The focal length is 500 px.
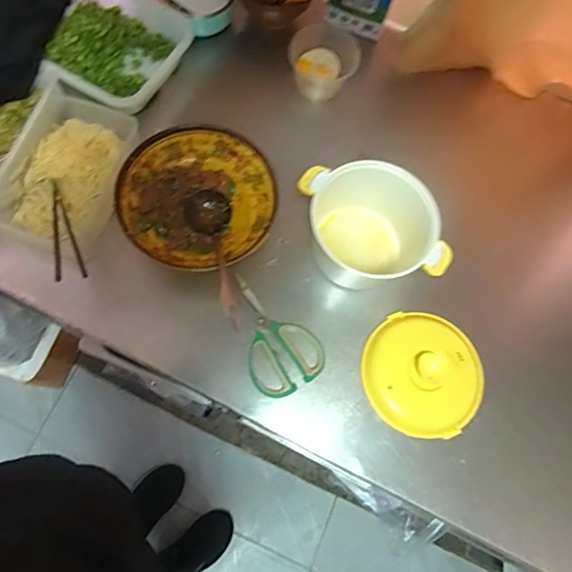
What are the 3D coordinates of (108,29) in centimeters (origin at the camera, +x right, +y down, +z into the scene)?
(-30.6, -44.4, 82.4)

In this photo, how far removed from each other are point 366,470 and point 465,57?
0.700m

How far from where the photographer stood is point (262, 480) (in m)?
1.378

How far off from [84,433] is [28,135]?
0.932 m

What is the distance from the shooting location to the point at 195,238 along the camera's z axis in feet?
2.385

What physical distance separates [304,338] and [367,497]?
45.9 centimetres

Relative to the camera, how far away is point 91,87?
74.1 cm

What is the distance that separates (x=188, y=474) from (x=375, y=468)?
2.640 feet

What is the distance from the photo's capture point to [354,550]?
4.470 feet

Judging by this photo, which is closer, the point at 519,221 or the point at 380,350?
the point at 380,350

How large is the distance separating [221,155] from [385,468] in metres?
0.506

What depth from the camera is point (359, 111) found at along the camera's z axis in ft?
3.073

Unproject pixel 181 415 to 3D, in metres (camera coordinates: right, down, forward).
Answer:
(-0.293, 0.359, 1.408)

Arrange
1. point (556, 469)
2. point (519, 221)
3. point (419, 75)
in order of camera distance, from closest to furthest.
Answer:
point (556, 469) → point (419, 75) → point (519, 221)

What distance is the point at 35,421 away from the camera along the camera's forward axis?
1.371m

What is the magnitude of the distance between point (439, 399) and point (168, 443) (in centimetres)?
90.9

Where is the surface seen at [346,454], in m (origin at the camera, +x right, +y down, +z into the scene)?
(0.083, 0.231, 0.707)

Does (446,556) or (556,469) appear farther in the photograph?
(446,556)

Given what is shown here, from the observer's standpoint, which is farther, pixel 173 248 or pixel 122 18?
pixel 122 18

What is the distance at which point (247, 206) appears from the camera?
0.751 meters

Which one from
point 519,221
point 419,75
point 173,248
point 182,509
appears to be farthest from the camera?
point 182,509

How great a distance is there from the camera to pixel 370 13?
871 mm

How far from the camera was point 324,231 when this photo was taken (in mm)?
772
